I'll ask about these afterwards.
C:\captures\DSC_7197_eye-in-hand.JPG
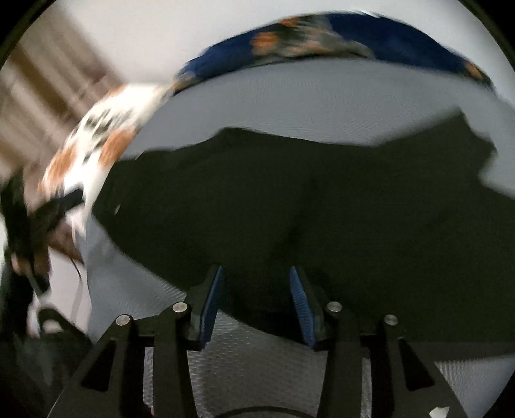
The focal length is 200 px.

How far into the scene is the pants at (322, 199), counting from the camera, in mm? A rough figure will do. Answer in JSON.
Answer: {"value_mm": 165}
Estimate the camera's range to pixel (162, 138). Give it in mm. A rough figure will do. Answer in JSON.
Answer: {"value_mm": 406}
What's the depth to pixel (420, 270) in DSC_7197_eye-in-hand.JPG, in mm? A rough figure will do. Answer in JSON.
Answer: {"value_mm": 108}
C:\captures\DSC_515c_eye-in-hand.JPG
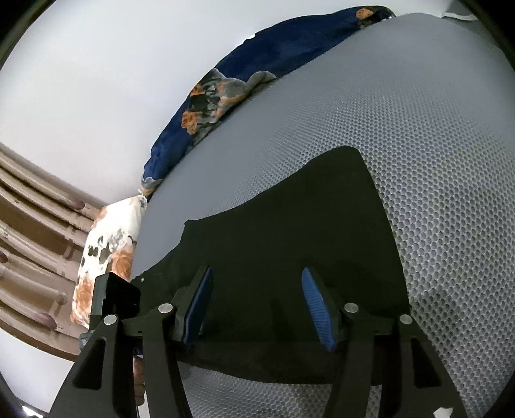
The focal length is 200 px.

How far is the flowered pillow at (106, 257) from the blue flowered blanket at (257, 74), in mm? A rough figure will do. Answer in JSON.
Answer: {"value_mm": 799}
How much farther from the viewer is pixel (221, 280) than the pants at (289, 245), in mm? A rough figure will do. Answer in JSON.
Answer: {"value_mm": 41}
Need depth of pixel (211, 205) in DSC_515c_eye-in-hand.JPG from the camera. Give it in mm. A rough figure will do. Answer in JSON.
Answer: {"value_mm": 336}
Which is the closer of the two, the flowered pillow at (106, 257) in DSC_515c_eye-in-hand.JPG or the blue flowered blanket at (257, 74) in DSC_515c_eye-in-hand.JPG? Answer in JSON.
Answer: {"value": "blue flowered blanket"}
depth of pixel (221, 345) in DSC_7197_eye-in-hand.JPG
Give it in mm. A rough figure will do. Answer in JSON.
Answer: {"value_mm": 150}
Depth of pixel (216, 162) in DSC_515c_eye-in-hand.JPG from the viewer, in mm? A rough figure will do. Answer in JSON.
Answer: {"value_mm": 400}
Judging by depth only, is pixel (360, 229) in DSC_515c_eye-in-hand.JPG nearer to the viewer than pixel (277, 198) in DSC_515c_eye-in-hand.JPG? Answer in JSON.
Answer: {"value": true}
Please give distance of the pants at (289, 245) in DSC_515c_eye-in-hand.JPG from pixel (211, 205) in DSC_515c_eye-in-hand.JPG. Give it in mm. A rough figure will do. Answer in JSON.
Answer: {"value_mm": 186}
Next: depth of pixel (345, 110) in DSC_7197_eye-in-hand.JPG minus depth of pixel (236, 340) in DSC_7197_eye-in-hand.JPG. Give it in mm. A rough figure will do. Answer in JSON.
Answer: {"value_mm": 80}
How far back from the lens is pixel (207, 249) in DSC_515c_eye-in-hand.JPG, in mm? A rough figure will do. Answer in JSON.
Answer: {"value_mm": 280}
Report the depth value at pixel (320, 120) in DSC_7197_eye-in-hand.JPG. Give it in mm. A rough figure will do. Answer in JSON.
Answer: {"value_mm": 237}
